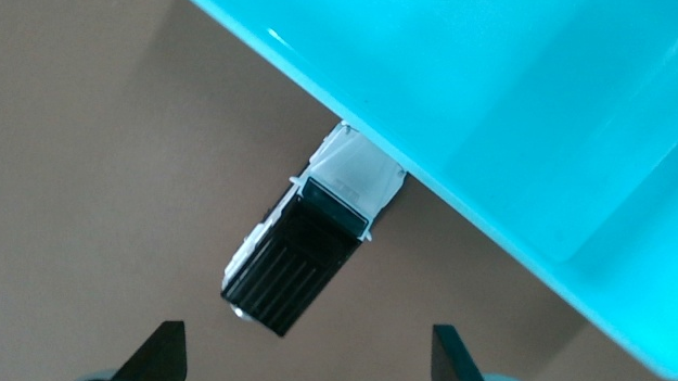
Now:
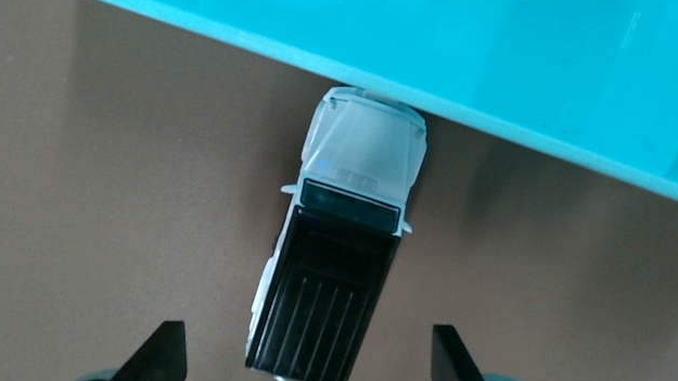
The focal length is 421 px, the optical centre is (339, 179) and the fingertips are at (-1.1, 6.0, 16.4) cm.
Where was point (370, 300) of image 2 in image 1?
[325, 278]
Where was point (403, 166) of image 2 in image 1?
[381, 192]
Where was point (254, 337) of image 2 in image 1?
[234, 276]
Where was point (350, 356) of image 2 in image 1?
[297, 313]
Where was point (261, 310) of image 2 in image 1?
[245, 259]
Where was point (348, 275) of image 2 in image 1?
[317, 255]
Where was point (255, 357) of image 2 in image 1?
[229, 291]
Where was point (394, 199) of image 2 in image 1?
[366, 213]
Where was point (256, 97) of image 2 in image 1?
[291, 102]
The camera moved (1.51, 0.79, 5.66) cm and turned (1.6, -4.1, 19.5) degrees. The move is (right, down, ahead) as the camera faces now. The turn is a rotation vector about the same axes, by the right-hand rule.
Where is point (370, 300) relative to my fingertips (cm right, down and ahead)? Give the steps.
Same point in image 1: (325, 278)
Lens distortion: small
Without the rotation = (325, 278) rotated by (-1.6, 4.1, -19.5) degrees = (391, 284)
Disparity in x = 391 − 370 = 21 px
Pixels from centre = 391 − 339 = 52 px
Depth = (focal length × move right − pixels from centre × move ahead) ÷ disparity = (421 × 1.51 − 52 × 5.66) ÷ 21 = (635.71 − 294.32) ÷ 21 = 341.39 ÷ 21 = 16.3 cm
Right of the camera = (x − centre x) × depth ÷ focal length = (370 − 339) × 16.3 ÷ 421 = 1.2 cm
Down from the camera = (y − centre y) × depth ÷ focal length = (300 − 179) × 16.3 ÷ 421 = 4.7 cm
Offset = (right, down, depth) − fingertips = (1.2, 4.7, 16.3) − (-1.1, 6.0, 16.4) = (2.3, -1.3, -0.1) cm
Between the fingers? maybe
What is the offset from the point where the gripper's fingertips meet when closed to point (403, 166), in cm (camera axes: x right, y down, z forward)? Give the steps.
Same point in image 1: (381, 192)
Lens distortion: small
Without the rotation = (381, 192) rotated by (-1.6, 4.1, -19.5) degrees = (415, 184)
Disparity in y = 184 − 166 = 18 px
Pixels from centre = 184 − 179 = 5 px
Depth = (focal length × move down − pixels from centre × move ahead) ÷ disparity = (421 × 0.79 − 5 × 5.66) ÷ 18 = (332.59 − 28.3) ÷ 18 = 304.29 ÷ 18 = 16.9 cm
Right of the camera = (x − centre x) × depth ÷ focal length = (403 − 339) × 16.9 ÷ 421 = 2.6 cm
Down from the camera = (y − centre y) × depth ÷ focal length = (166 − 179) × 16.9 ÷ 421 = -0.5 cm
Offset = (right, down, depth) − fingertips = (2.6, -0.5, 16.9) − (-1.1, 6.0, 16.4) = (3.7, -6.5, 0.5) cm
Between the fingers? no
